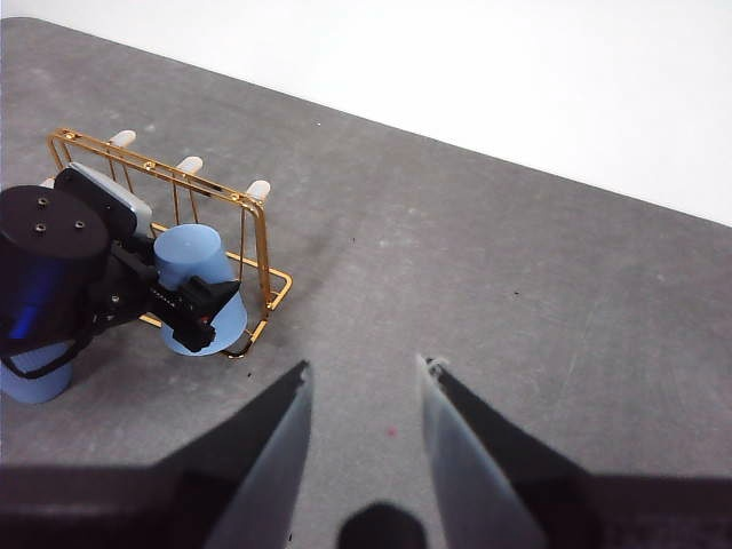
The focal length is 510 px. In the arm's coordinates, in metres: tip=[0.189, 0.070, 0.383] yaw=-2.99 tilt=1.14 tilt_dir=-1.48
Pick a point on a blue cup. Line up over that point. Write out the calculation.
Blue cup: at (189, 251)
Going straight down, the gripper lands: below the image
Error right in the image ≈ -0.126 m
Error up in the image ≈ 0.236 m
Image right, in the arm's axes = (cos(yaw), sin(yaw)) = (cos(-2.99), sin(-2.99)) = (-0.989, -0.151)
Image up, in the arm's axes = (-sin(yaw), cos(yaw)) = (0.151, -0.989)
Move = error right × image right + error up × image up = -0.126 × (-0.989, -0.151) + 0.236 × (0.151, -0.989) = (0.160, -0.214) m
New position = tip + move = (0.189, 0.070) + (0.160, -0.214) = (0.349, -0.144) m
Length of the move = √(0.160² + (-0.214)²) = 0.267 m
Lined up before moving (within 0.02 m)? 0.267 ≥ 0.02, so no
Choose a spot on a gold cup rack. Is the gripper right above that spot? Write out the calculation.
Gold cup rack: at (187, 185)
Going straight down, the gripper lands: below the image
Error right in the image ≈ -0.142 m
Error up in the image ≈ 0.302 m
Image right, in the arm's axes = (cos(yaw), sin(yaw)) = (cos(-2.99), sin(-2.99)) = (-0.989, -0.151)
Image up, in the arm's axes = (-sin(yaw), cos(yaw)) = (0.151, -0.989)
Move = error right × image right + error up × image up = -0.142 × (-0.989, -0.151) + 0.302 × (0.151, -0.989) = (0.186, -0.277) m
New position = tip + move = (0.189, 0.070) + (0.186, -0.277) = (0.375, -0.207) m
Length of the move = √(0.186² + (-0.277)²) = 0.334 m
Lined up (within 0.02 m)? 0.334 ≥ 0.02, so no
